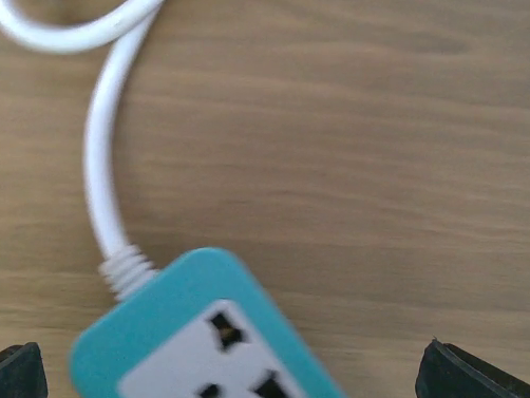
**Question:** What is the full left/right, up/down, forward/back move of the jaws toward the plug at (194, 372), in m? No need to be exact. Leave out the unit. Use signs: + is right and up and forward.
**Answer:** (-0.01, 0.00, 0.00)

